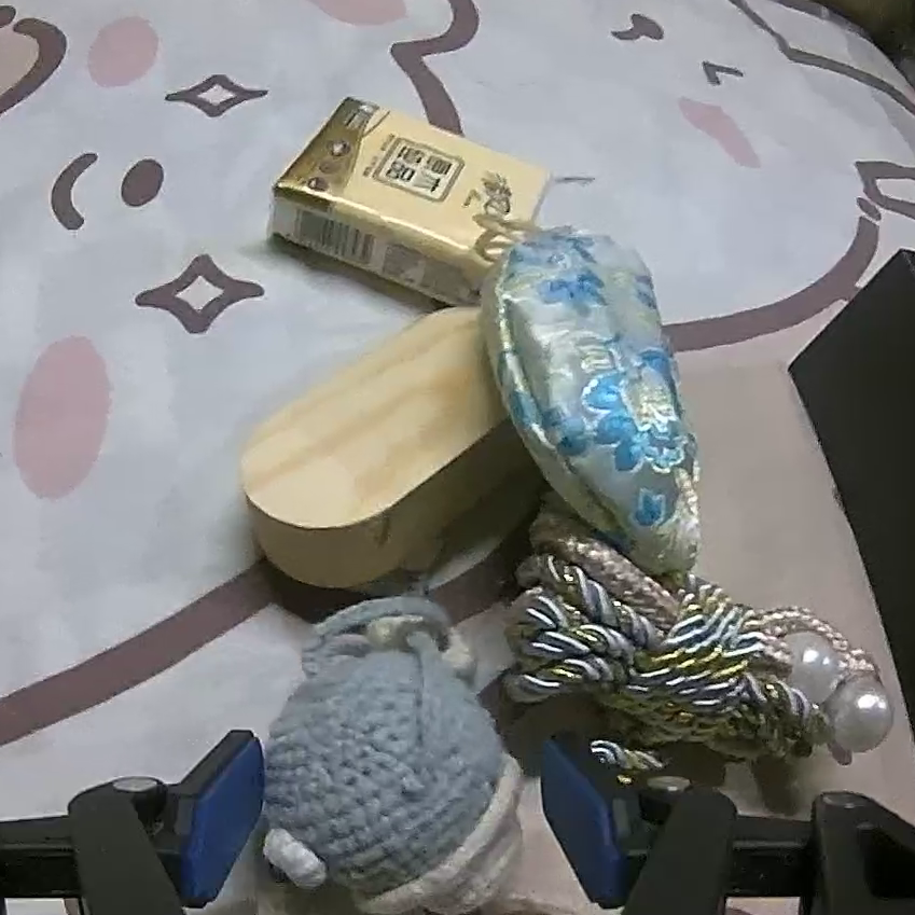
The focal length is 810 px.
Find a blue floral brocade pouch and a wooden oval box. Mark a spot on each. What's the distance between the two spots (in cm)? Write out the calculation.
Blue floral brocade pouch: pixel (594, 377), depth ≈ 16.0 cm
Wooden oval box: pixel (372, 467), depth ≈ 18.3 cm
Offset in the image plane ≈ 4.9 cm
Depth offset = 18.3 − 16.0 = 2.3 cm
Distance = √(offset in the image plane² + depth offset²) = √(4.9² + 2.3²) = 5.4 cm
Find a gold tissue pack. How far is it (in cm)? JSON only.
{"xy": [405, 196], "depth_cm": 22.4}
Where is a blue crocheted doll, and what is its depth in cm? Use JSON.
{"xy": [383, 766], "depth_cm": 14.0}
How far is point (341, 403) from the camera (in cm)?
19.4
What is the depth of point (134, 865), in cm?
8.1
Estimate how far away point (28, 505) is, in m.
0.200
